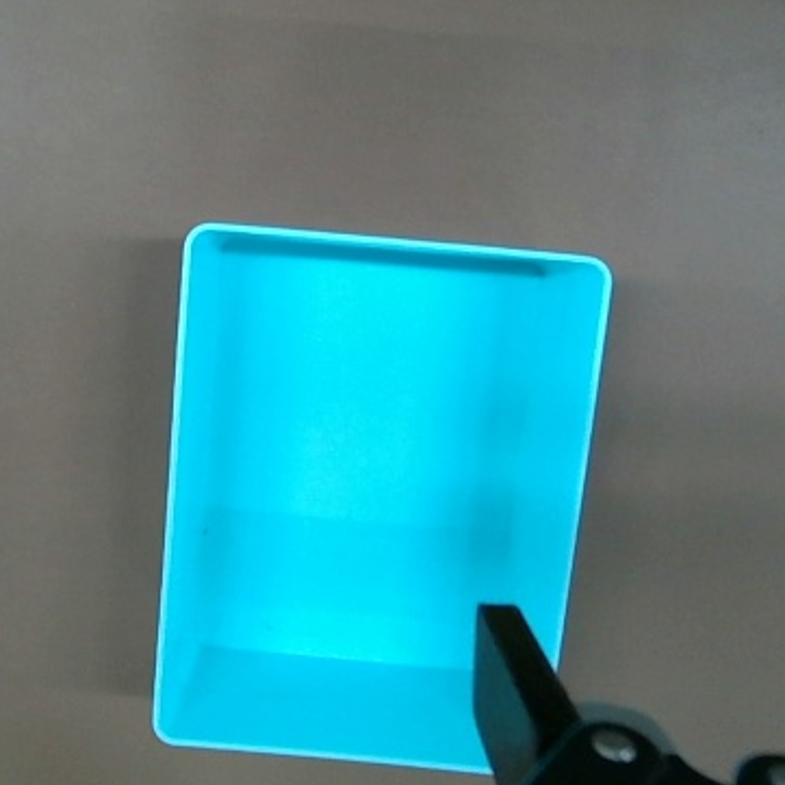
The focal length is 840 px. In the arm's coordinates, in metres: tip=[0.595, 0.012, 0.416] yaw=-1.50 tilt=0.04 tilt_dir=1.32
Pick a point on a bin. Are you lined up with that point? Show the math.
Bin: pixel (382, 445)
Spot straight below the gripper: (293, 339)
Offset right in the image ≈ 0.062 m
Offset up in the image ≈ -0.076 m
Image right, in the arm's axes = (cos(yaw), sin(yaw)) = (cos(-1.50), sin(-1.50)) = (0.071, -0.997)
Image up, in the arm's axes = (-sin(yaw), cos(yaw)) = (0.997, 0.071)
Move = offset right × image right + offset up × image up = 0.062 × (0.071, -0.997) + (-0.076) × (0.997, 0.071) = (-0.071, -0.067) m
New position = tip + move = (0.595, 0.012) + (-0.071, -0.067) = (0.524, -0.055) m
Distance to move = √((-0.071)² + (-0.067)²) = 0.098 m
Lined up (within 0.02 m)? 0.098 ≥ 0.02, so no
